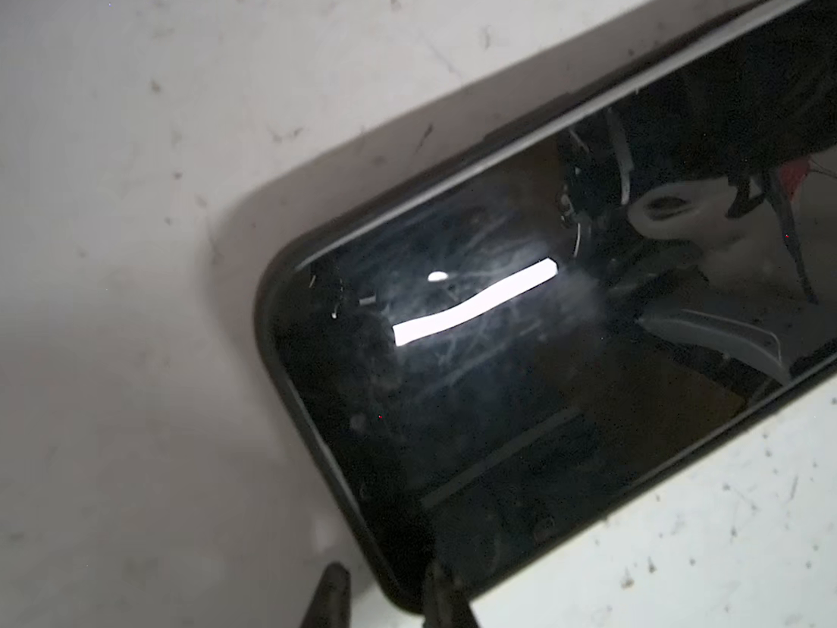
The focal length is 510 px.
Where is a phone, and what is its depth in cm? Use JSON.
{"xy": [552, 318], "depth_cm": 9.5}
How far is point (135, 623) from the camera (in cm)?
9.7
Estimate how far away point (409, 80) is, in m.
0.091
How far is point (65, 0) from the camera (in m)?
0.079
